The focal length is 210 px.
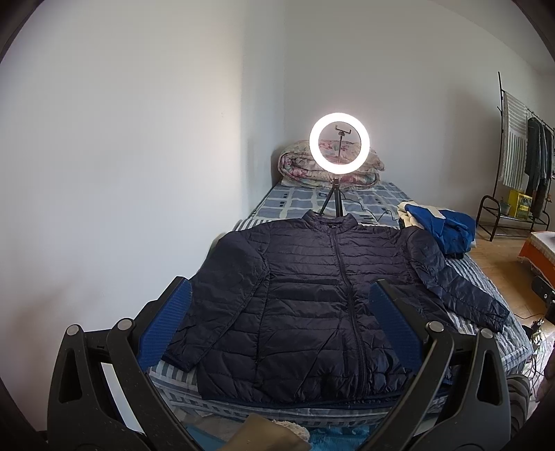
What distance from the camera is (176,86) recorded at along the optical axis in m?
0.359

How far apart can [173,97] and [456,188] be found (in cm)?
205.4

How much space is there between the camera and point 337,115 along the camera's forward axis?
780mm

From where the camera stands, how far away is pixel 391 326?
0.077 meters

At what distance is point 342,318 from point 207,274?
1.232ft

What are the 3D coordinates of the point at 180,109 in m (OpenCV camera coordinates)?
(-0.212, -0.255, 0.399)

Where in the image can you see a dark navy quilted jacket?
(312, 298)

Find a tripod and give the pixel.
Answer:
(339,147)

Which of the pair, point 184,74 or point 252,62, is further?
point 252,62

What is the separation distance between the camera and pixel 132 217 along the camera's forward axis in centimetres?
33.0

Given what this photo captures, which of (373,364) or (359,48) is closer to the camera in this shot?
(373,364)

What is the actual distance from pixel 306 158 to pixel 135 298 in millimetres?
1295

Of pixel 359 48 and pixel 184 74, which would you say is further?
pixel 359 48

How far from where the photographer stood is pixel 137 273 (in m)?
0.351

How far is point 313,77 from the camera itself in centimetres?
124.1

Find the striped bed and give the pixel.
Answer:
(486, 284)

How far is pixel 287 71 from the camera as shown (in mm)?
1243

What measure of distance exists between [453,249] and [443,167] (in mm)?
1196

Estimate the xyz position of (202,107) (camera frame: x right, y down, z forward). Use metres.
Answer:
(-0.192, -0.301, 0.481)

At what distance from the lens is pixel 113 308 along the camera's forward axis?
0.923ft
